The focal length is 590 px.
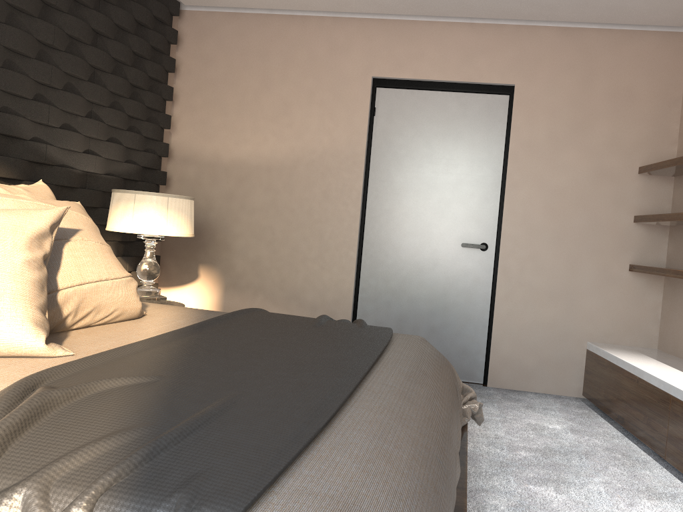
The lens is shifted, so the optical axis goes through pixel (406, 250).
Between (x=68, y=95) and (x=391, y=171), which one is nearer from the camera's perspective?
(x=68, y=95)

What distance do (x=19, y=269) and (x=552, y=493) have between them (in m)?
2.05

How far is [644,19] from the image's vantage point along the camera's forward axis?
3.73m

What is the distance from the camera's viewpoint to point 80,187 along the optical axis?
330 cm

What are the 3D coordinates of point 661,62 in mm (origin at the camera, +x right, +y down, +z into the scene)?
(1698, -1249, 3901)

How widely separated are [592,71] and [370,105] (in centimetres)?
154

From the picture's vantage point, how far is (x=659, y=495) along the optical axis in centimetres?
247

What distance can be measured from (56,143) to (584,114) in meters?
3.19

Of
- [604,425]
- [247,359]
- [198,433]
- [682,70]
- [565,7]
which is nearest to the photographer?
[198,433]

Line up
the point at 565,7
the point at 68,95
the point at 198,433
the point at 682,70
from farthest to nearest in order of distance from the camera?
the point at 682,70 > the point at 565,7 > the point at 68,95 > the point at 198,433

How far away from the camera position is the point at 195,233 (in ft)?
14.2

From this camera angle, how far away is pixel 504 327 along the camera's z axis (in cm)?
405

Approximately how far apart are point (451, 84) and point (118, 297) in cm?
287

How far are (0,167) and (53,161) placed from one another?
35 cm

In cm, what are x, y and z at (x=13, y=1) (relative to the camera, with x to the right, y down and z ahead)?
(-180, -114, 270)

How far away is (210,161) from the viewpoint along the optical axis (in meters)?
4.30

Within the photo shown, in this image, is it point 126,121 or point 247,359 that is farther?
point 126,121

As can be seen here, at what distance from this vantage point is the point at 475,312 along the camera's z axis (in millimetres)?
4128

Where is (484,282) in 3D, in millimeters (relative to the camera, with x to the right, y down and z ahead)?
(551, 226, 4117)

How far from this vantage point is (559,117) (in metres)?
3.99

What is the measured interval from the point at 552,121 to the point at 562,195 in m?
0.51

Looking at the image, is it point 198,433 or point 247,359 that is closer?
point 198,433

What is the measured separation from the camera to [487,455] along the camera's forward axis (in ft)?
9.02
